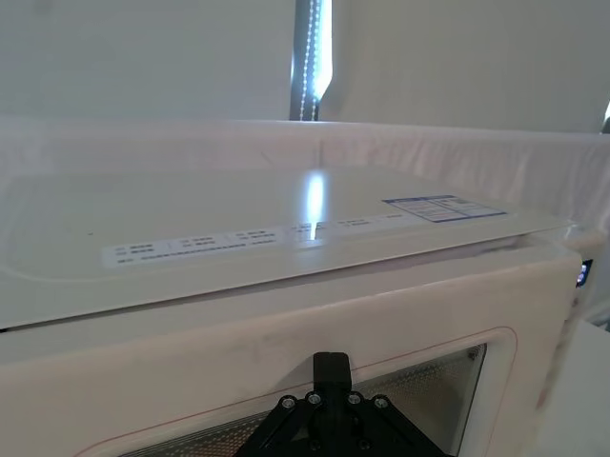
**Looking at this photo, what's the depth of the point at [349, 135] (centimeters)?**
58.2cm

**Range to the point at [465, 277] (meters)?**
0.203m

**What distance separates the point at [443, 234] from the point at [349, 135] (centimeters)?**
35.5cm

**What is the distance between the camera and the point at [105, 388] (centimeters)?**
15.0cm

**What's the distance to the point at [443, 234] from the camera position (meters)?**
0.261m

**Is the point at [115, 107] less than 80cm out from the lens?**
Yes

